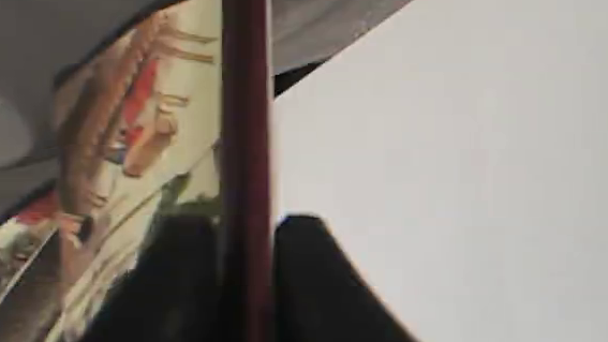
### Estimate depth: the surface at (199, 237).
1) 10.9 cm
2) 3.0 cm
3) 5.7 cm
4) 20.8 cm
1

### What is the distance between the camera and the surface at (26, 163)?
1) 231.1 cm
2) 79.4 cm
3) 135.5 cm
4) 394.1 cm
1

### What's the distance to the surface at (9, 153) from the camera position?
1) 372.7 cm
2) 226.0 cm
2

### Find the distance between the surface at (142, 337) and the surface at (9, 153).
1) 453.0 cm
2) 227.9 cm
2

### distance from camera to the surface at (142, 337)?
1) 5.0 cm
2) 2.9 cm
3) 8.6 cm
3

### Say which is nearer to the lens: the surface at (507, 205) or the surface at (250, 281).
1) the surface at (507, 205)
2) the surface at (250, 281)
2

